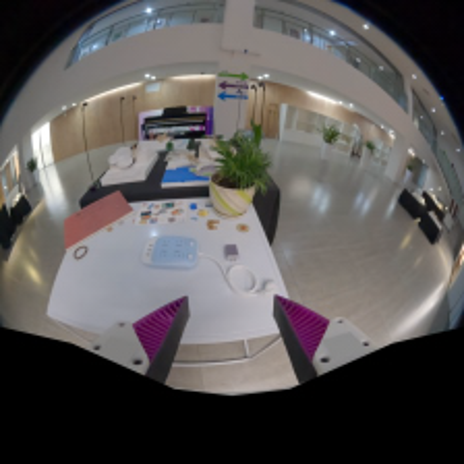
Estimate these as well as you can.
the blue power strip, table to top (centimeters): 4
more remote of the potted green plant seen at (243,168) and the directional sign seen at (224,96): directional sign
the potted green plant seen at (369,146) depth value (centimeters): 409
